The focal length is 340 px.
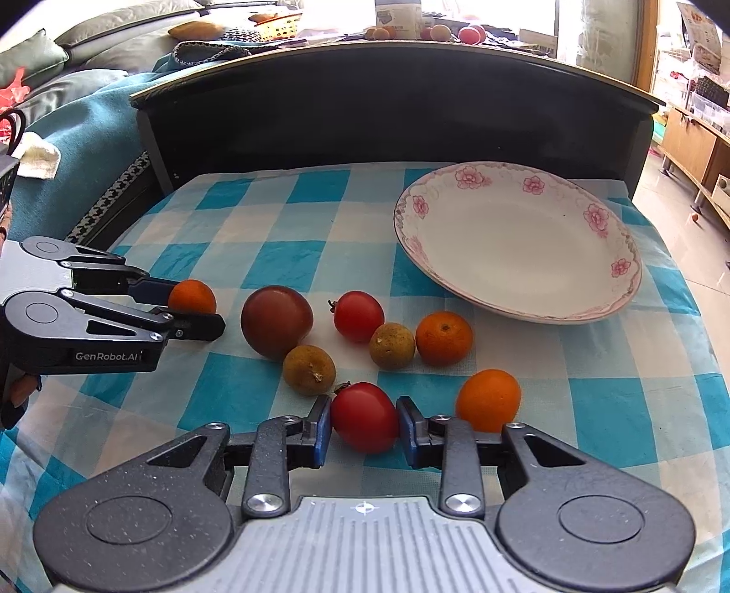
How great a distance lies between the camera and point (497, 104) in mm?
254

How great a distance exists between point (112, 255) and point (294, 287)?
14.0cm

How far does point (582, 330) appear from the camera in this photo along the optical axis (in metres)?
0.186

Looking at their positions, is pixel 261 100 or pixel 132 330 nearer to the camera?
pixel 132 330

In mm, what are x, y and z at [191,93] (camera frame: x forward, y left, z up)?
(303, 212, 280)

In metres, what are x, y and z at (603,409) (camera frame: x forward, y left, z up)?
(0.152, -0.134, -0.049)

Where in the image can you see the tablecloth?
(283, 269)

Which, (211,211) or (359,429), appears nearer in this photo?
(359,429)

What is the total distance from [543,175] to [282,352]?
25.8 centimetres

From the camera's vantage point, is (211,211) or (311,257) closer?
(311,257)

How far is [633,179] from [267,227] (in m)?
0.383

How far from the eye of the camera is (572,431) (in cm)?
14.9

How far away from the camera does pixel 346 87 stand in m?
0.277

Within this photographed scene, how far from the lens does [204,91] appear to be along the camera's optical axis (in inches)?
11.81

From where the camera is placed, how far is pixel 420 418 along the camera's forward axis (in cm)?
11.0

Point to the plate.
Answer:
(589, 301)

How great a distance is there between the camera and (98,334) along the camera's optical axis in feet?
0.400

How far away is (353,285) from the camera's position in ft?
0.762

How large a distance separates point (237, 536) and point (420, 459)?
0.065m
